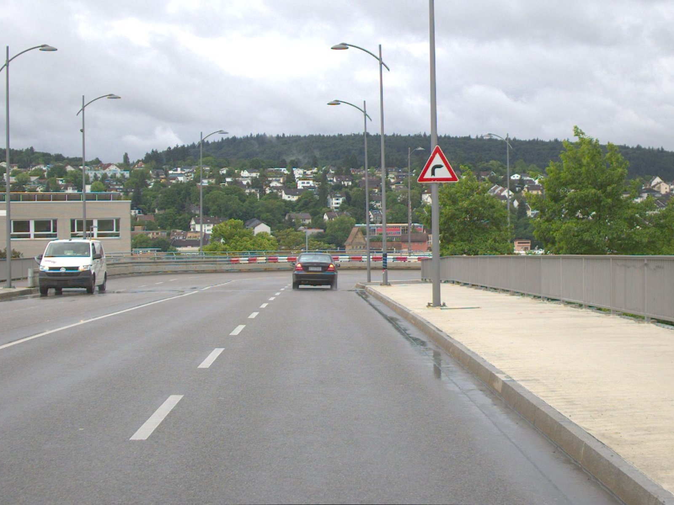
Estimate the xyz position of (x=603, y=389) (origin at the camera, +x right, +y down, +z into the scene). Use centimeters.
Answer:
(230, 118, 1250)

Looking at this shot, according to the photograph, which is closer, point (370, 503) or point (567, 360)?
point (370, 503)

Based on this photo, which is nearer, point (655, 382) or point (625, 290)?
point (655, 382)

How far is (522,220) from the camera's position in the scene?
6394cm

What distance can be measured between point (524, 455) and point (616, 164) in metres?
44.8

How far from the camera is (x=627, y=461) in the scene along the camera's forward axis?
29.0 ft

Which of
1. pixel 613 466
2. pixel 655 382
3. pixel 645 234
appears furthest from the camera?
pixel 645 234

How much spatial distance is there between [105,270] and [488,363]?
3671cm

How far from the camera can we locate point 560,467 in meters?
9.14

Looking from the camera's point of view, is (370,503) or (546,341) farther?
(546,341)

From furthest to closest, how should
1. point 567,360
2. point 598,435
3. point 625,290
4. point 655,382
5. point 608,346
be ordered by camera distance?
point 625,290, point 608,346, point 567,360, point 655,382, point 598,435

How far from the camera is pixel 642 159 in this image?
54.7 metres

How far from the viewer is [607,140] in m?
53.0

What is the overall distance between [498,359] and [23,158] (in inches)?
1505

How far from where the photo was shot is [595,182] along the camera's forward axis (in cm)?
5334

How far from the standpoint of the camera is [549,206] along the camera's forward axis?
55.0m

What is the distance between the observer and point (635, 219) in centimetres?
5229

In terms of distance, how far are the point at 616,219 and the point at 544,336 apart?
113 ft

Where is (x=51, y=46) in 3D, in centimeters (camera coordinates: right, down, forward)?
(-1019, -729, 5149)

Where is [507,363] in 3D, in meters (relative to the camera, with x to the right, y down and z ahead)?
(1.79, 1.17, 15.20)

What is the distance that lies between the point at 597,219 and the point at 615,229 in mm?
756

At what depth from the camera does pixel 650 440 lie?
9416 mm

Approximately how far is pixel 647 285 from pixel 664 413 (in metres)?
11.2
